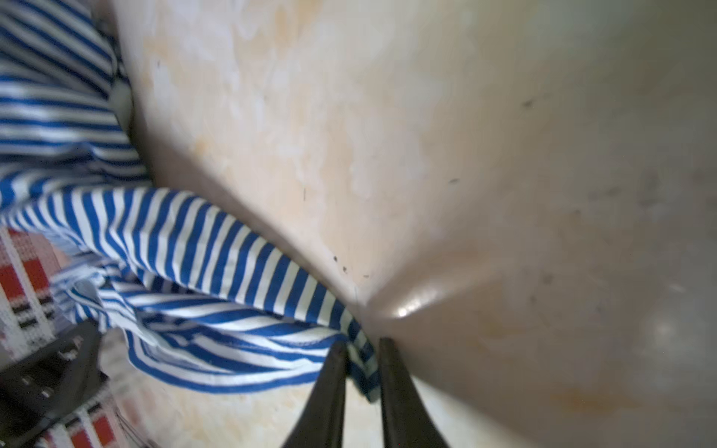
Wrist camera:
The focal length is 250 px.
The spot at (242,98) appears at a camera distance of 105 millimeters.
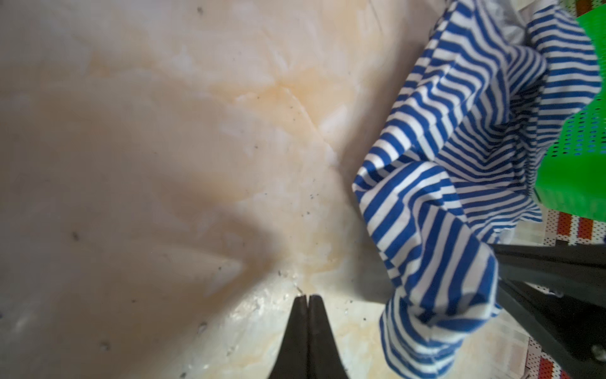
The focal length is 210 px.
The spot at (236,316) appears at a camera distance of 99 millimeters.
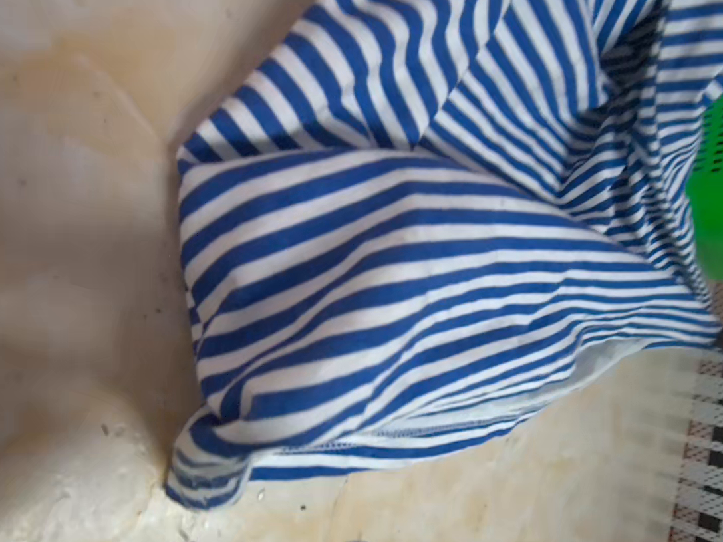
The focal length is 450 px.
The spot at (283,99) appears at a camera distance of 128 millimeters.
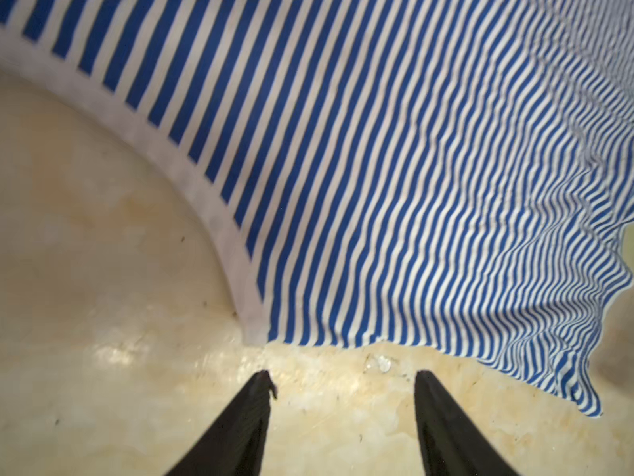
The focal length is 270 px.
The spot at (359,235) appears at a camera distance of 167 millimeters.
